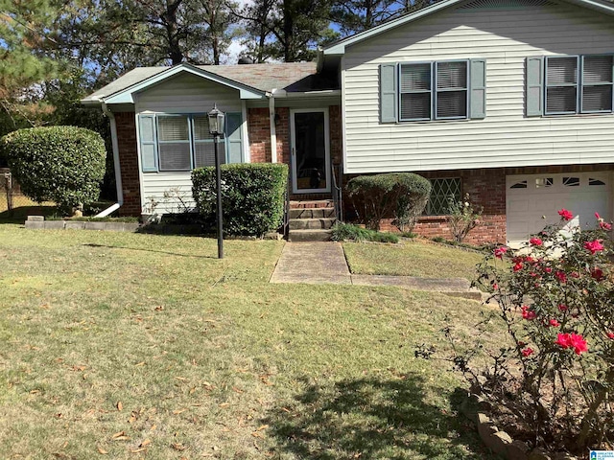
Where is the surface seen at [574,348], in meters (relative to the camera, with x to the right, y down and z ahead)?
(1.25, 0.55, 2.26)

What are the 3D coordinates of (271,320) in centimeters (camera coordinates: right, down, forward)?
(-36, 93, 495)

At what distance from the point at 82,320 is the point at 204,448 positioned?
2.42 metres

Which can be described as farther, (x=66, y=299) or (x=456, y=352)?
(x=66, y=299)

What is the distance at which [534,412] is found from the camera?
9.53ft

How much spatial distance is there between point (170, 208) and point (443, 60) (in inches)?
287

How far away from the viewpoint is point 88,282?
19.9 feet

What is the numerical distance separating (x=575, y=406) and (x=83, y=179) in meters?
10.7

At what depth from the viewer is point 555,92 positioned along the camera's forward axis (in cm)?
1119

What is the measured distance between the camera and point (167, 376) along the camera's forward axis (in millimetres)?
3670

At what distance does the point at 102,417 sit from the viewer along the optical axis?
308 cm

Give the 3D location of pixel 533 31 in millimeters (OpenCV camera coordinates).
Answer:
(5160, -4527, 11000)

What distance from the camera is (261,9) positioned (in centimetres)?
2495

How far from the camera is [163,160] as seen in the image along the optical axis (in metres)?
11.7

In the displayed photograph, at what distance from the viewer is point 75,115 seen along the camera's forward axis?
1816cm

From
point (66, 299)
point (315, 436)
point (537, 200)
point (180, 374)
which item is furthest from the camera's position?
point (537, 200)

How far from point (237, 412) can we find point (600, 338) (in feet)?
7.38

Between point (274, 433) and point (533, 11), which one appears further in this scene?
point (533, 11)

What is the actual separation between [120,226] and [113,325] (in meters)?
6.64

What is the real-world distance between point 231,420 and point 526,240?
10752 mm

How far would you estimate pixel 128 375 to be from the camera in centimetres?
365

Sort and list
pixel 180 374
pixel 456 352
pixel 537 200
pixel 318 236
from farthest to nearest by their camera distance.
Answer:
pixel 537 200
pixel 318 236
pixel 456 352
pixel 180 374
